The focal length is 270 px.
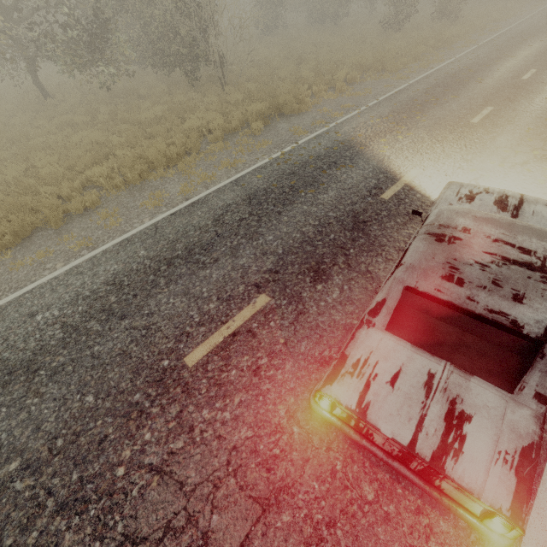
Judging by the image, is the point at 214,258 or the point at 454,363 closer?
the point at 454,363

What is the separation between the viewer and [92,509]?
2.70 meters

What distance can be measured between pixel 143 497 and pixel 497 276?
157 inches

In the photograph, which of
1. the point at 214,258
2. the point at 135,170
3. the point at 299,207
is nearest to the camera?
the point at 214,258

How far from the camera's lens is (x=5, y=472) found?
9.80ft

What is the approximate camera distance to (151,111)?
11164 mm

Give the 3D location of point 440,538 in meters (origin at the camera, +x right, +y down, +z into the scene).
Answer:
(1.48, 2.34, 2.42)

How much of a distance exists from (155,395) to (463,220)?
4133 millimetres

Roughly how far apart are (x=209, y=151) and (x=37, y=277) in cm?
595

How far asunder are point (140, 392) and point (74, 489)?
1.03 m

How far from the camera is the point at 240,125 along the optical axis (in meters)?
10.3

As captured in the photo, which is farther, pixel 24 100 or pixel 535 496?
pixel 24 100

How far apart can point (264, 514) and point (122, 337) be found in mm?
2926

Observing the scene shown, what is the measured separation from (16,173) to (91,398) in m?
8.85

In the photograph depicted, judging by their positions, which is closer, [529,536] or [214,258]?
[529,536]

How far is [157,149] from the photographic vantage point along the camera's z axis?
8.64m

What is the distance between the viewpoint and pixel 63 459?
9.90 ft

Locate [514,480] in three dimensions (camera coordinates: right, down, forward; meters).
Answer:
(1.71, 1.47, 1.94)

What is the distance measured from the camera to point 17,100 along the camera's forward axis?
49.6 ft

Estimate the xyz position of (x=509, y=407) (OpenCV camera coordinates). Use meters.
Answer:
(1.90, 1.08, 2.20)

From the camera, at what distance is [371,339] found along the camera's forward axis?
2.71 metres

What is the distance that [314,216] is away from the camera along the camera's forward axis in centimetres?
562

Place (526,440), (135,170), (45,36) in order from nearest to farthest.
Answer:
(526,440), (135,170), (45,36)
